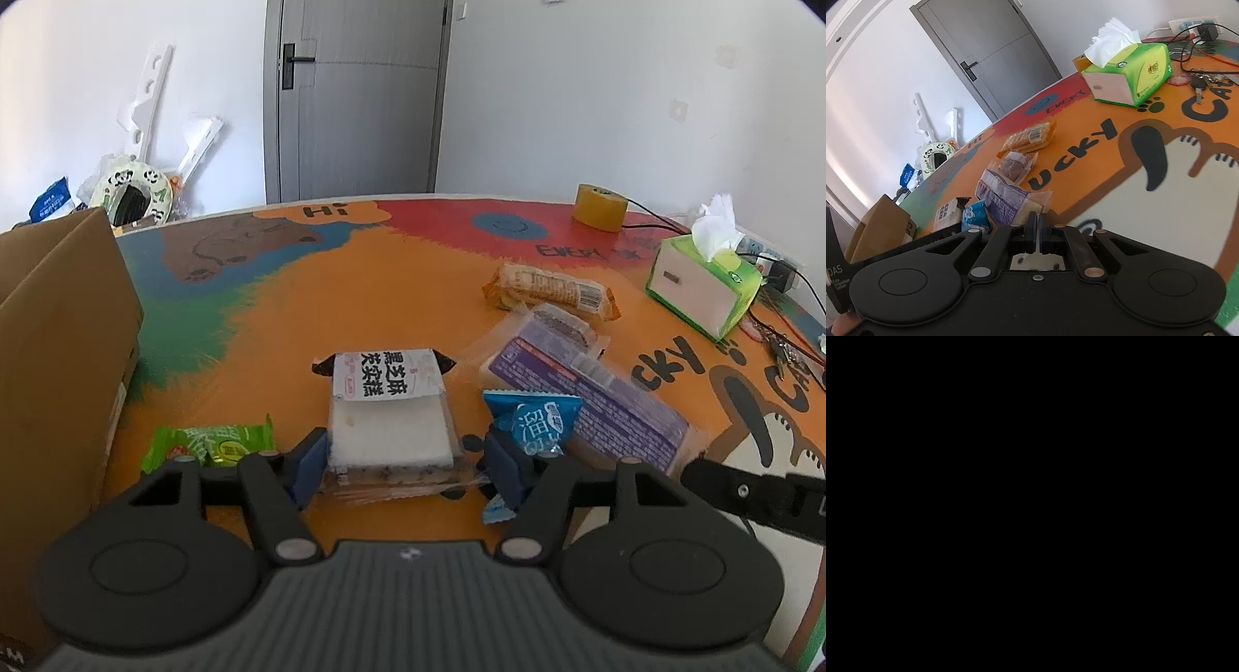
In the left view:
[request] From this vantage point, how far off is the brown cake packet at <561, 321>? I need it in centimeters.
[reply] I'd say 22.4 centimeters.
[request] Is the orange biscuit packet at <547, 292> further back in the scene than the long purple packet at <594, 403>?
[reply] yes
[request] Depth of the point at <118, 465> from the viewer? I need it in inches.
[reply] Its depth is about 5.5 inches.
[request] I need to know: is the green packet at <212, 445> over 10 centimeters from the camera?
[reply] yes
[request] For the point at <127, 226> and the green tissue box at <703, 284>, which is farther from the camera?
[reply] The point at <127, 226> lies farther out.
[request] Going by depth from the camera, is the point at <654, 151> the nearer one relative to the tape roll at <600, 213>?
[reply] no
